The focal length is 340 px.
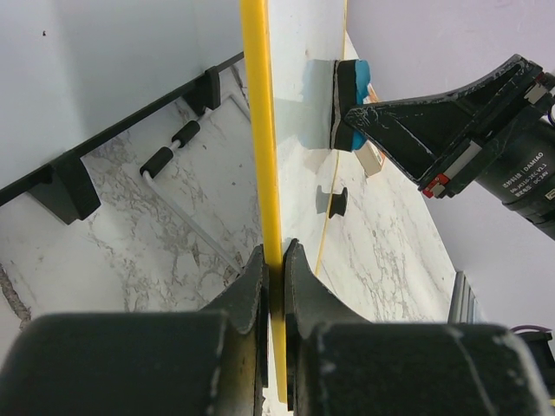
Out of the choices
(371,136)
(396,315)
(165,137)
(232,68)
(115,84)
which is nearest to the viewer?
(115,84)

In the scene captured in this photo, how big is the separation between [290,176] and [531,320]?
3.076ft

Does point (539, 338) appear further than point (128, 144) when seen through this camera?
Yes

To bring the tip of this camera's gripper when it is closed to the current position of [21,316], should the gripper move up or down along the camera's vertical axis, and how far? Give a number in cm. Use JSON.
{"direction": "down", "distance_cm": 2.8}

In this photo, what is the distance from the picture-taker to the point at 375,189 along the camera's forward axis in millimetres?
549

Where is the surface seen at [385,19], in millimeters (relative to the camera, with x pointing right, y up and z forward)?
(231, 425, 753)

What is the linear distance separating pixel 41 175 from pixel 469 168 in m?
0.244

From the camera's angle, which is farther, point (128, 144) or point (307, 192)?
point (128, 144)

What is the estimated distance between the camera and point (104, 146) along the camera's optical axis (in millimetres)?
206

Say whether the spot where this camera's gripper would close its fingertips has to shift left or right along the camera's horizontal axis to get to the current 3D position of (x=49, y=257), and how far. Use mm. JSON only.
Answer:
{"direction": "left", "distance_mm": 111}

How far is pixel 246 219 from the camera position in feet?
0.932

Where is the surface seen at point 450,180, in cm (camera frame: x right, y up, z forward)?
(11.8, 2.0, 23.6)

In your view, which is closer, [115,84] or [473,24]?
[115,84]

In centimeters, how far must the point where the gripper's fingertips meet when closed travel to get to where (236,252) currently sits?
11.7

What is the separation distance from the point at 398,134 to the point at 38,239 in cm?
24.1

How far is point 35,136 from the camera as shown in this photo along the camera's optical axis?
0.145m

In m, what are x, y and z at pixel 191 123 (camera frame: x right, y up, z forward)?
(-0.071, 0.067, 0.265)

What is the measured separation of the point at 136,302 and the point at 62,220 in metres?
0.058

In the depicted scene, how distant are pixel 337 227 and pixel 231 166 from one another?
0.549 feet

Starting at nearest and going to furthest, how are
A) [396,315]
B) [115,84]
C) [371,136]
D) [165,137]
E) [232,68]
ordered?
[115,84]
[165,137]
[371,136]
[232,68]
[396,315]

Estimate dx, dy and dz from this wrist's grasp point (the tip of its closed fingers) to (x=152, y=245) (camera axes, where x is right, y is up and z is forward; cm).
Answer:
(-7.8, -0.4, 5.9)

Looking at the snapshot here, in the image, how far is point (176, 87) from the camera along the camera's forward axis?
234 mm

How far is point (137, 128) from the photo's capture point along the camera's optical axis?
0.755ft

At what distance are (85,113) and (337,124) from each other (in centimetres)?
18.4

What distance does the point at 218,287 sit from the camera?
237 millimetres

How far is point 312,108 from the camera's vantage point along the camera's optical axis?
0.176 meters

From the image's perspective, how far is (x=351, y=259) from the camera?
404mm
